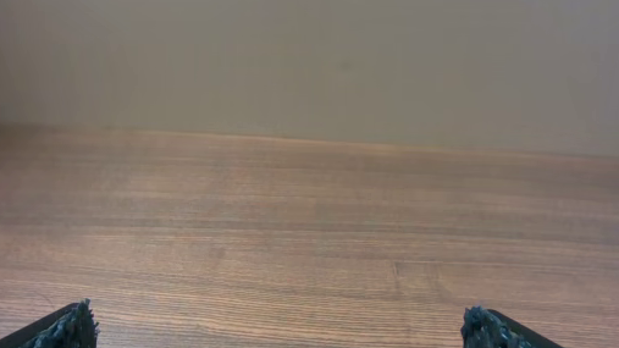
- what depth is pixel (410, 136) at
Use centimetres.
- 63.4 cm.
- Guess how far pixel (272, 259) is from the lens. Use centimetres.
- 37.5 cm.
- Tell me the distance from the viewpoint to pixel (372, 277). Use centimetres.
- 36.3 cm.
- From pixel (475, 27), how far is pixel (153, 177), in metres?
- 0.476 m.
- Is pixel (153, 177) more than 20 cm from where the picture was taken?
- Yes.
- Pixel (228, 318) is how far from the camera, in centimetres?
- 30.8 cm.
